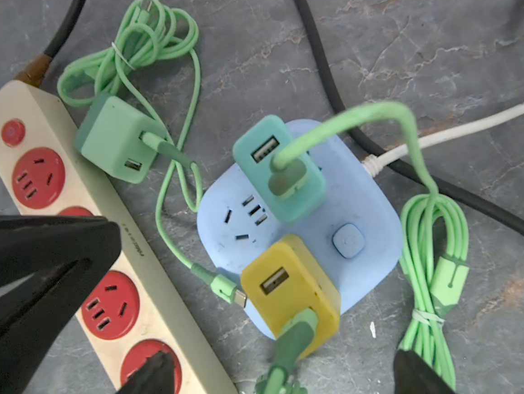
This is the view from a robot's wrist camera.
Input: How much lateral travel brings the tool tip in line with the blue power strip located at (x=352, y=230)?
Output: 36 millimetres to the right
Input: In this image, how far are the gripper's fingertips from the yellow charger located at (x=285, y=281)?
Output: roughly 32 millimetres
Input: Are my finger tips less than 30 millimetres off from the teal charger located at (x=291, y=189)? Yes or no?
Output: no
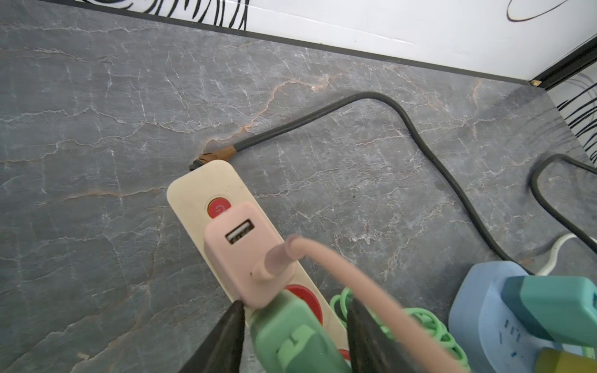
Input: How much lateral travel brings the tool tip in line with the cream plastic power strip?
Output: 54 millimetres to the left
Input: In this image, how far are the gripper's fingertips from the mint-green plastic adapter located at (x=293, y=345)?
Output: roughly 15 millimetres
